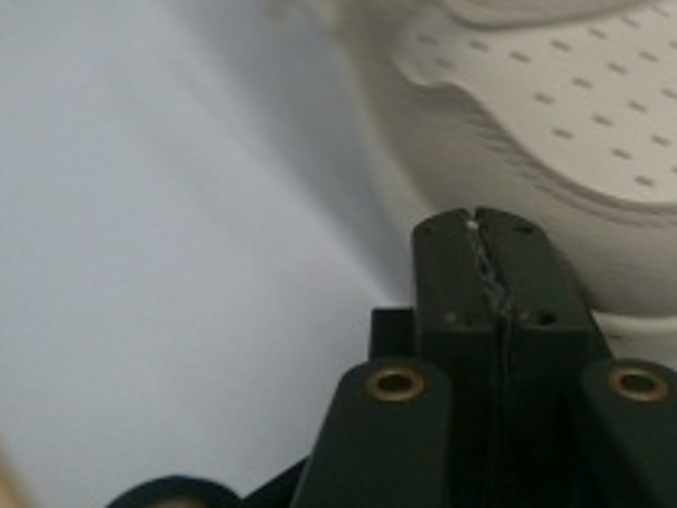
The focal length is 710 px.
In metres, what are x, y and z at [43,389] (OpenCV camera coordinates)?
(-0.052, 0.024, 0.132)

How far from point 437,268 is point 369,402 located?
0.024 meters

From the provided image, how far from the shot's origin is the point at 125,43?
0.175 meters

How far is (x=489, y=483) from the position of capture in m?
0.079

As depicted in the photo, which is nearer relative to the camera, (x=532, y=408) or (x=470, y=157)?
(x=532, y=408)

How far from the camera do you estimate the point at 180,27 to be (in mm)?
176

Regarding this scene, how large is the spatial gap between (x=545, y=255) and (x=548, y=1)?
0.043 metres

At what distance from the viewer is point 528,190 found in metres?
0.096

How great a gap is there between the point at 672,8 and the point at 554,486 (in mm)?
82

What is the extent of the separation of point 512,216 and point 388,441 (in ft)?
0.148

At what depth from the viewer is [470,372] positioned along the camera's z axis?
7.6cm

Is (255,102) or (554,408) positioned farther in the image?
(255,102)

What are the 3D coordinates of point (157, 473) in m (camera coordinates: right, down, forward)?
(-0.030, 0.037, 0.123)

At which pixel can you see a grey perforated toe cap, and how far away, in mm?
[636,96], 100 mm

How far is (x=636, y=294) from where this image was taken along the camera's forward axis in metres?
0.095

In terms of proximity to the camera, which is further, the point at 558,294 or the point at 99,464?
the point at 99,464

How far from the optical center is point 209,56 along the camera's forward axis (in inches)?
6.72

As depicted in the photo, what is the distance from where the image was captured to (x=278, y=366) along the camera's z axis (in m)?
0.131
